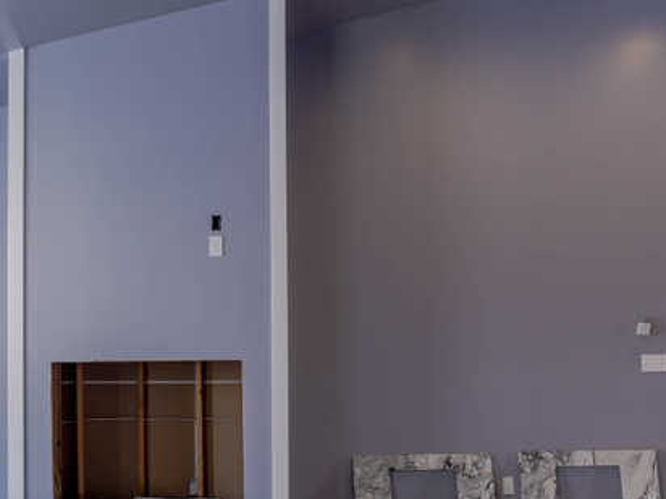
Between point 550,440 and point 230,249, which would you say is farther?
point 550,440

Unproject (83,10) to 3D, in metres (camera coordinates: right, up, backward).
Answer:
(-1.32, 1.25, -4.34)

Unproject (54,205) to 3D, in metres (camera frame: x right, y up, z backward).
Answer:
(-1.58, 0.25, -4.53)

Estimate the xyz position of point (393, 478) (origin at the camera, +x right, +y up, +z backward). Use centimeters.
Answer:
(38, -150, -535)

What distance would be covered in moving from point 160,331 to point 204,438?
1043 mm

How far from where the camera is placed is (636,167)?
5.97 meters

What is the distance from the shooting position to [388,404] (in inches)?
214

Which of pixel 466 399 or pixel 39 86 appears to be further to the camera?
pixel 466 399

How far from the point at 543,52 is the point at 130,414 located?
368 cm

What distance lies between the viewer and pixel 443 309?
557 cm

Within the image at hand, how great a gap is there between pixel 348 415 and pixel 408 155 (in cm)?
177

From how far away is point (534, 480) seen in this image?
18.0 feet

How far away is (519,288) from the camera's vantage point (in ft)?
18.7

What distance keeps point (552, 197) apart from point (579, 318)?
0.83 metres

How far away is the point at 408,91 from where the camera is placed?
5.75 metres

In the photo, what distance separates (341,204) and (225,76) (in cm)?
127

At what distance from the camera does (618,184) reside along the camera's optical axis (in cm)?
593

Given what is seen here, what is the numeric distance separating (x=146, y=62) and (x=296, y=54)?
1279 millimetres

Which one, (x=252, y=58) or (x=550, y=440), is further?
(x=550, y=440)

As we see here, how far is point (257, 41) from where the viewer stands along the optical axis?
15.5ft

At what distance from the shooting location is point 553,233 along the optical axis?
19.0 feet
